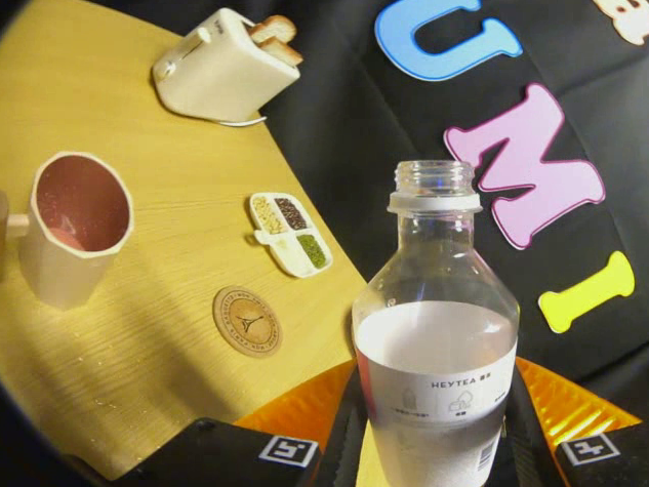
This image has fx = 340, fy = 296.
is the round brown coaster @ (247, 321) more distant from the lens than the cream toaster @ (224, 68)
Write 1 for yes and 0 for no.
Answer: 0
i need the depth for the small white divided dish @ (290, 234)
Answer: ~0.504 meters
Tell me the distance from the viewpoint to the spot at pixel (541, 99).
Answer: ~0.577 meters
Estimate how far from the lens the spot at pixel (570, 198) is.
Answer: ~0.618 meters
How far does the spot at pixel (578, 217) lie from the point of view of this shot?
Answer: ~0.624 meters
